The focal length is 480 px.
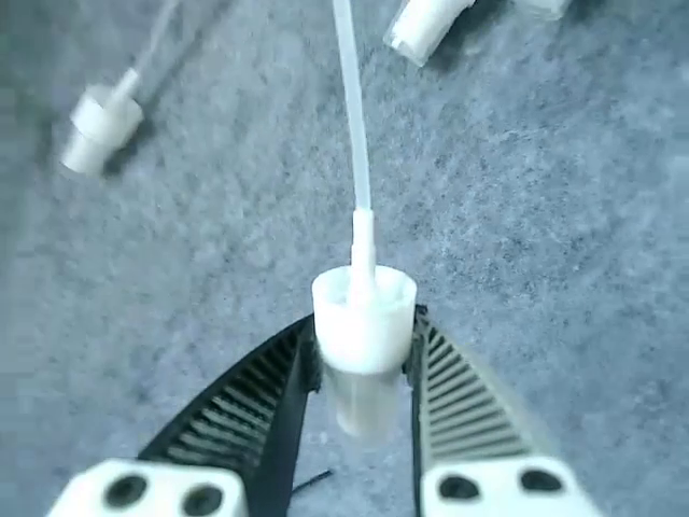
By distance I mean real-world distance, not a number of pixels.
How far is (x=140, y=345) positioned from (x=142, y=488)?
195 mm

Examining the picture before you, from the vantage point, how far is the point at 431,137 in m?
0.186

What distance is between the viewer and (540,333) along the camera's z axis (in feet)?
0.611

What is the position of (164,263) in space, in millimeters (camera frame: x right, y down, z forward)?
(-88, 2, 240)

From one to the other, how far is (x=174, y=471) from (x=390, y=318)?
0.192ft

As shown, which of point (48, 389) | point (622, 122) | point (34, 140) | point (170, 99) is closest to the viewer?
point (622, 122)

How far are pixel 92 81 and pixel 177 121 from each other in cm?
5.2

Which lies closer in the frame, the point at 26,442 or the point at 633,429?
the point at 633,429

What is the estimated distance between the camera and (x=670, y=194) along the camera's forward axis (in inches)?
6.44

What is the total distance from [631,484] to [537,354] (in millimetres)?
61

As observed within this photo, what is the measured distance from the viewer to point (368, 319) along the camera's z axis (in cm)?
11.6

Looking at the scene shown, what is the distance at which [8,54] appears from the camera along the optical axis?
25.1cm

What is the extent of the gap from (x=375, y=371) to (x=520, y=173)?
9.9cm

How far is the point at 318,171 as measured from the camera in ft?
0.669

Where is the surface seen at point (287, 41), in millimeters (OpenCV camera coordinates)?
(-22, -88, 198)

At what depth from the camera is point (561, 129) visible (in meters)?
0.171

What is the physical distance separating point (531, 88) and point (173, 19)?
6.04 inches

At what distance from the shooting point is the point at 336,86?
19.5 centimetres

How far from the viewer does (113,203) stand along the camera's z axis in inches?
9.61

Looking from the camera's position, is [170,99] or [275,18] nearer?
[275,18]

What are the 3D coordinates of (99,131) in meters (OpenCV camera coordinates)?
(-0.108, -0.056, 0.217)

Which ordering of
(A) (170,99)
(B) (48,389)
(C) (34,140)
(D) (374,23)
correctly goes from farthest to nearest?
(B) (48,389)
(C) (34,140)
(A) (170,99)
(D) (374,23)

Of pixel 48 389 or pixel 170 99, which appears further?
pixel 48 389
